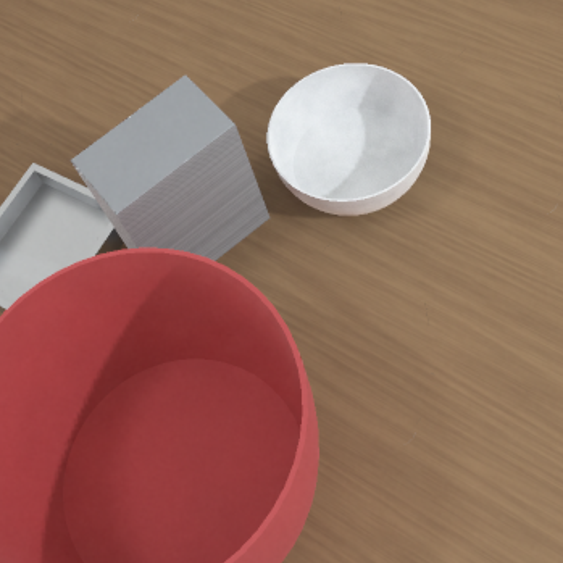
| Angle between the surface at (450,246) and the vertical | 90 deg |
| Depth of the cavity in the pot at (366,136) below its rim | 4.0 centimetres |
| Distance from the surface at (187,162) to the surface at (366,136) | 17.9 centimetres |
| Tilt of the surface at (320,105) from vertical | 25 deg |
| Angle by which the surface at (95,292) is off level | 87 deg |
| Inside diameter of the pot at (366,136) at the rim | 11.4 centimetres |
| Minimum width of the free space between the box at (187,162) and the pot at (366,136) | 1.8 centimetres |
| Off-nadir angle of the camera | 27 deg |
